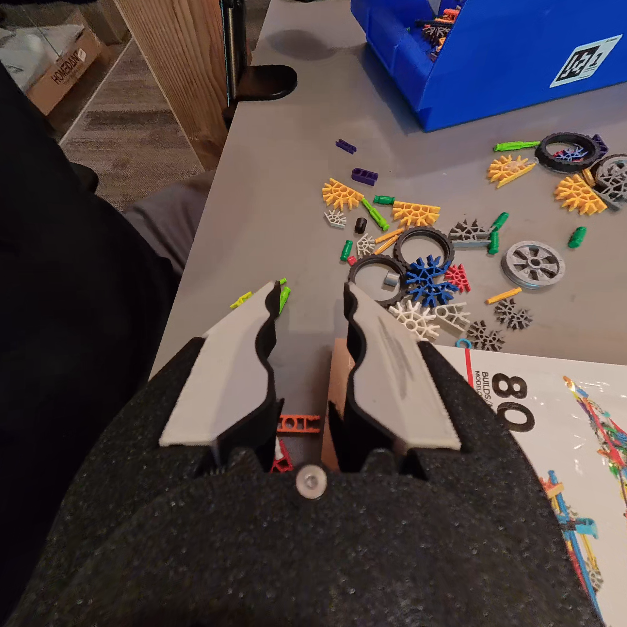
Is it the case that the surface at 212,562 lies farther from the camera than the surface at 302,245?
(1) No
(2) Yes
1

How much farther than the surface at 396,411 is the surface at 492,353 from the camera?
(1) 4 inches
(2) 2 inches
1

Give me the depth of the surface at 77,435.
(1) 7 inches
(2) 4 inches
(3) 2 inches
1

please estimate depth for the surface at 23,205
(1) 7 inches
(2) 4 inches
1

